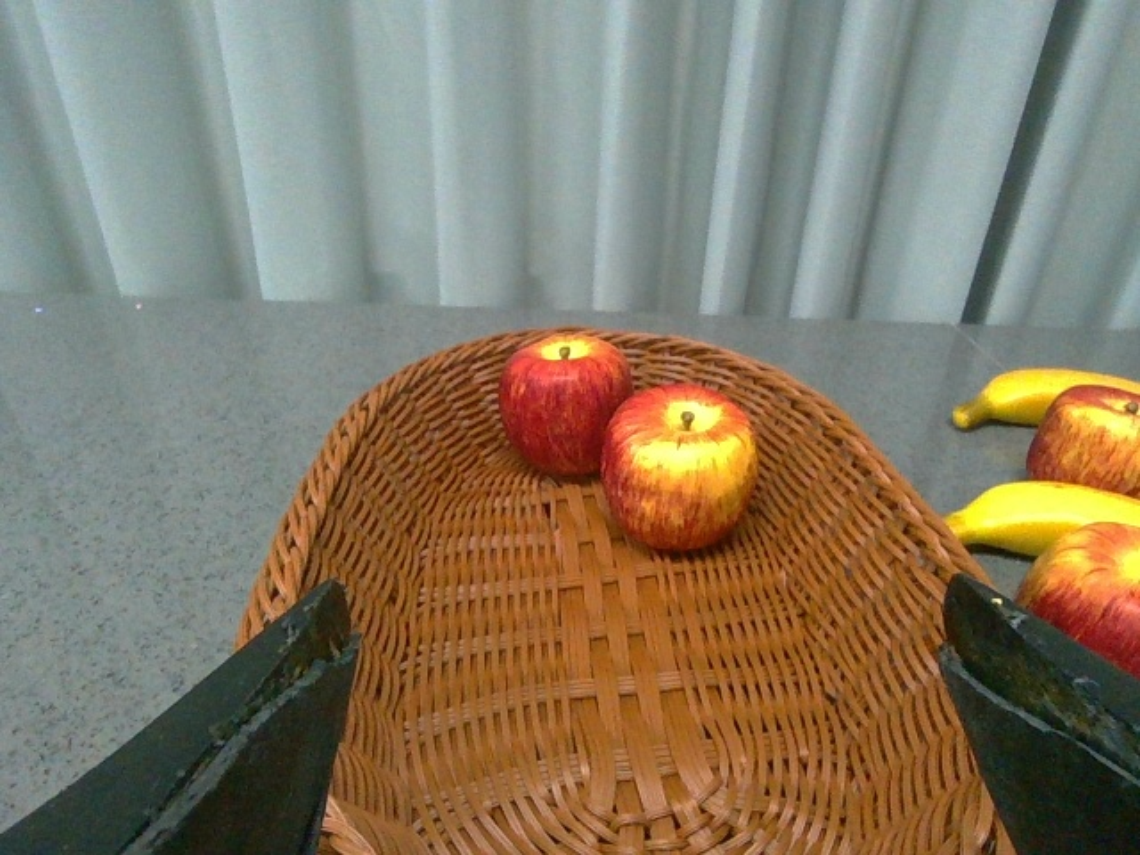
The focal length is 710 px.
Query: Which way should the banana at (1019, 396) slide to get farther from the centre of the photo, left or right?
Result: Right
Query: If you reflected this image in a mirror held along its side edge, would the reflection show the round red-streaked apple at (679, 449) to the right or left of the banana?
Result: Right
